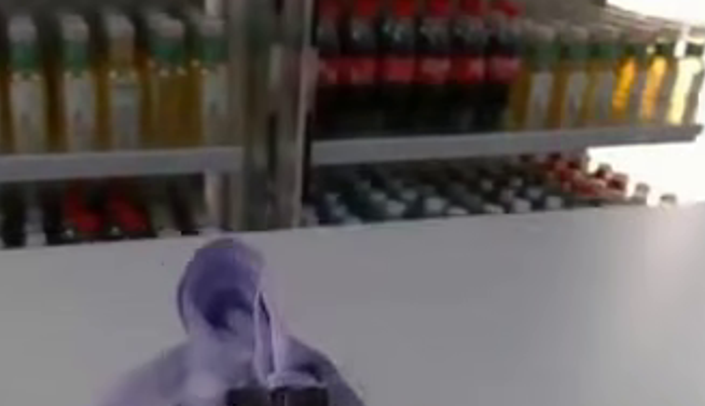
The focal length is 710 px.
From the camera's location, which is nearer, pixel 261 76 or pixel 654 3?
pixel 261 76

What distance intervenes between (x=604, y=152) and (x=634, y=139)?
35.9cm

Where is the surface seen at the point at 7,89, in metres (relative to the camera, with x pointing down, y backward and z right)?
(-0.168, -0.988, -0.509)

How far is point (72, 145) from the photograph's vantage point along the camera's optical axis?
1.040 metres

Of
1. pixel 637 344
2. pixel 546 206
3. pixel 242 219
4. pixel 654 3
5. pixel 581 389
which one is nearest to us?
pixel 581 389

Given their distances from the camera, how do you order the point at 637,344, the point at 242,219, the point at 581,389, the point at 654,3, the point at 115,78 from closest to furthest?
the point at 581,389 < the point at 637,344 < the point at 115,78 < the point at 242,219 < the point at 654,3

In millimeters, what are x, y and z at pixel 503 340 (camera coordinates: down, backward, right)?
(95, -513, 101)

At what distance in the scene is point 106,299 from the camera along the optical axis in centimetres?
49.1

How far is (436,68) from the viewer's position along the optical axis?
1274 mm

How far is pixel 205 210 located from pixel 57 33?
0.417m

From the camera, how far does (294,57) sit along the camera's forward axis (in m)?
1.029

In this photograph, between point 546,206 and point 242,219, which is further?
point 546,206

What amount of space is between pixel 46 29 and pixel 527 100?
854 mm

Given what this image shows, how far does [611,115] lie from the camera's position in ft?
4.834

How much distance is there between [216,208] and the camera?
1306 mm

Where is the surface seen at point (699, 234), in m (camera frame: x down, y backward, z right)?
(0.032, -0.757, 0.333)

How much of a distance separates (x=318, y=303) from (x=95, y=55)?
705 mm

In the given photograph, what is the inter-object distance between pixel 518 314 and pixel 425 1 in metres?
0.846

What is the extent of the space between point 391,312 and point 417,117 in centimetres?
81.1

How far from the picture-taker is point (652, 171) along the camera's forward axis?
5.851 ft

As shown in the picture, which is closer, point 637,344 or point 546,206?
point 637,344

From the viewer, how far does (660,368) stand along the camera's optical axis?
50.4cm

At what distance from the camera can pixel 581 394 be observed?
0.461m
